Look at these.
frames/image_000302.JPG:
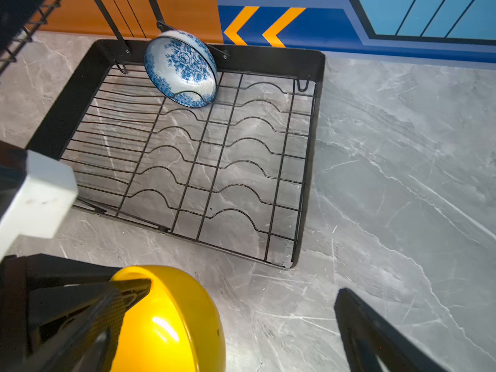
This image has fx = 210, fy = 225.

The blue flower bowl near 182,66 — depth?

34.4 centimeters

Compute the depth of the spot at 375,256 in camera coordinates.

27.4 centimeters

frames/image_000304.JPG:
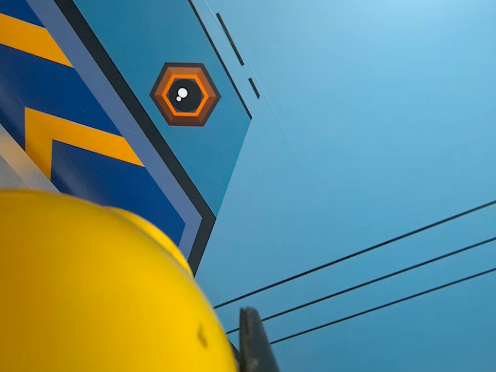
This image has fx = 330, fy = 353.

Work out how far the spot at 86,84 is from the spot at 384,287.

30.0 centimeters

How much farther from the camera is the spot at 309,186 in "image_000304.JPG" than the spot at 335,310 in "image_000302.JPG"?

15.9 centimeters

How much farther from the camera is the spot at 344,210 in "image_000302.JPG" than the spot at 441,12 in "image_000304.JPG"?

10.0 centimeters

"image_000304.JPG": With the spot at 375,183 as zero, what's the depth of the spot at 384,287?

6.2 centimeters

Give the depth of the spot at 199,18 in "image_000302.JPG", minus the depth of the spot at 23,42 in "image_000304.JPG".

22.4 centimeters

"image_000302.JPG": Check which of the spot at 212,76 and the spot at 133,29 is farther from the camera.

The spot at 133,29

